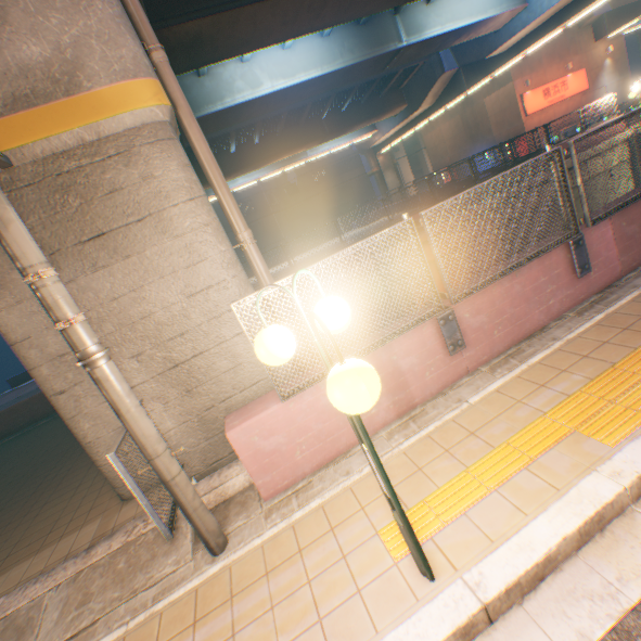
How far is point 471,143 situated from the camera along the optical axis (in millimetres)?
30978

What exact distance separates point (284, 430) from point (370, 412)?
1.06 metres

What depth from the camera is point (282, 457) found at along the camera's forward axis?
403 centimetres

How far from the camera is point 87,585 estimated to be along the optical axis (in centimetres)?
389

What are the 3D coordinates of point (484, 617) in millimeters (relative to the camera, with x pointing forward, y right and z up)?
(2310, 1082, -1955)

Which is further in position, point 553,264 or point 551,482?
point 553,264

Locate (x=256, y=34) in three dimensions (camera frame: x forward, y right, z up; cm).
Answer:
(937, -175, 787)

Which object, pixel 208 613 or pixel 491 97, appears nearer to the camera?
pixel 208 613

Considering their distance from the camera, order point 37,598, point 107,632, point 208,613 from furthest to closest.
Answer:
point 37,598
point 107,632
point 208,613

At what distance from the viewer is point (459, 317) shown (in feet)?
14.5

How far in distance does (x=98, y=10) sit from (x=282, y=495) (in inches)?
240

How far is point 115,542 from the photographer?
13.9 feet

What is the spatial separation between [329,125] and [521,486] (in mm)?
27417

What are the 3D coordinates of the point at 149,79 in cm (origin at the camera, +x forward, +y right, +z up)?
(441, -218, 307)

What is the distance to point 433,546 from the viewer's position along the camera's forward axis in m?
2.79

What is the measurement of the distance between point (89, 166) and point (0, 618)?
515 cm

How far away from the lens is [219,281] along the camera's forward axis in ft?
16.4

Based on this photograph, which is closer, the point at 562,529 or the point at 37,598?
the point at 562,529

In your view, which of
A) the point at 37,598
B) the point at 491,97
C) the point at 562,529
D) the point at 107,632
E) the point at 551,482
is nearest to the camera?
the point at 562,529

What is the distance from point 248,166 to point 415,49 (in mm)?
12857

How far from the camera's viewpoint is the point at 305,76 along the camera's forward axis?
13817 mm

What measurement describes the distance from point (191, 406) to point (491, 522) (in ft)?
13.2

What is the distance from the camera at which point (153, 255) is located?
4696mm
